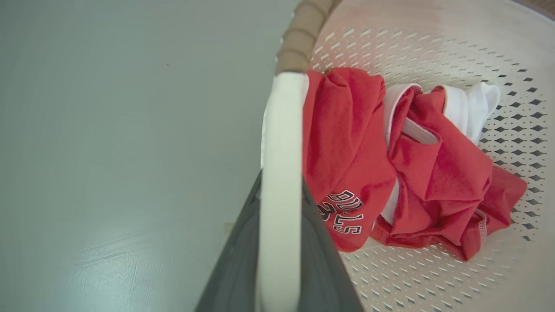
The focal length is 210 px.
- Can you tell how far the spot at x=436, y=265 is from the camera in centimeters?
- 20.5 cm, roughly.
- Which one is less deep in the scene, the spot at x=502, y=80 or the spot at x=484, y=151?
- The spot at x=502, y=80.
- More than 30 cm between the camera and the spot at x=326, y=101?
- No.
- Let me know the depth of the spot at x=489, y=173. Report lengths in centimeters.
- That's 17.6 cm.
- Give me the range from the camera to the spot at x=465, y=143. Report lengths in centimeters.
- Depth: 17.0 cm.
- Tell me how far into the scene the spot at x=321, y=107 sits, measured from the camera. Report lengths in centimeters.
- The depth is 15.6 cm.
